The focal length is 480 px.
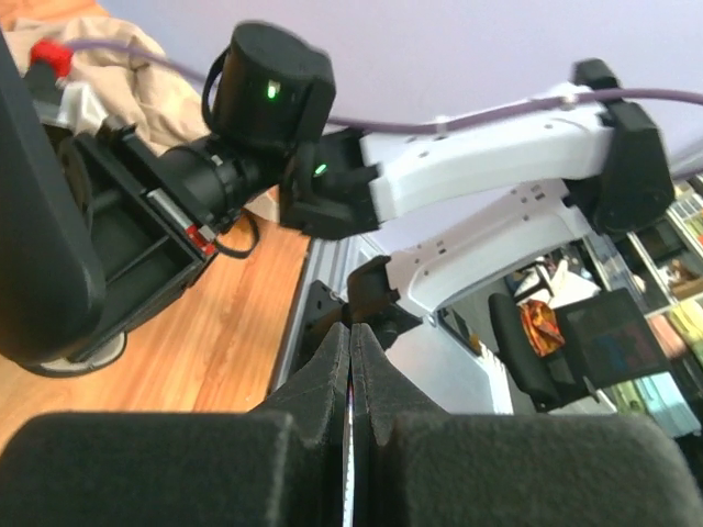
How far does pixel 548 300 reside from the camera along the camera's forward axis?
268.4 cm

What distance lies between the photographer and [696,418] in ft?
10.38

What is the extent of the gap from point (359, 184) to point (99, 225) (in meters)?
0.17

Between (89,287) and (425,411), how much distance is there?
14.9cm

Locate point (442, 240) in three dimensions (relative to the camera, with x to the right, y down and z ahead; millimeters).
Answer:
(92, -23, 481)

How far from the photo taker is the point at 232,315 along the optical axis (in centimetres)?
51.3

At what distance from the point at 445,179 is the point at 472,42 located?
0.38 meters

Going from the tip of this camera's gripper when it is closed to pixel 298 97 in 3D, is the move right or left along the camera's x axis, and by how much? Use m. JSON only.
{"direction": "left", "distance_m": 0.033}

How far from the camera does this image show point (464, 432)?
0.03 m

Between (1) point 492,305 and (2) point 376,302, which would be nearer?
(2) point 376,302

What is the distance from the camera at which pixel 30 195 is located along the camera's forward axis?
17.4 centimetres

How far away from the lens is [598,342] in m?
2.34

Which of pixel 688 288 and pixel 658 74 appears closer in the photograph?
pixel 658 74

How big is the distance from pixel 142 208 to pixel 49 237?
0.10 m

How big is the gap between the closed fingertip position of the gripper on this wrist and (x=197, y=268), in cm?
14.9

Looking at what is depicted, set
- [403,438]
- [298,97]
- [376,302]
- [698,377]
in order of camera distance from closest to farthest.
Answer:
[403,438] < [298,97] < [376,302] < [698,377]

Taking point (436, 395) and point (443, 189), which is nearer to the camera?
point (443, 189)

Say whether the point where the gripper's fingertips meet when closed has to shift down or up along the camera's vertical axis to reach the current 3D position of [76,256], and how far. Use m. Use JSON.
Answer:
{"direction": "up", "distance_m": 0.023}

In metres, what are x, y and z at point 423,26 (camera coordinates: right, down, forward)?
(0.097, -0.318, 0.637)

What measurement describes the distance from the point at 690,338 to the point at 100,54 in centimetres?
393.5

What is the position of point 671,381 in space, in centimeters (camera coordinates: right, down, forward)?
(223.6, 82.4, 325.2)

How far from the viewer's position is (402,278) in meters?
0.49

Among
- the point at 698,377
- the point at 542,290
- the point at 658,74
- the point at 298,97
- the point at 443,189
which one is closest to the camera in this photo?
the point at 298,97

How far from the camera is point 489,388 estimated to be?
3.120ft

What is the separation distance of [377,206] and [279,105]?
0.357 feet

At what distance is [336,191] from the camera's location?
13.74 inches

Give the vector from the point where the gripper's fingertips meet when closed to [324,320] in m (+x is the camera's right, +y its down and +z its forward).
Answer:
(-0.033, 0.048, 0.425)
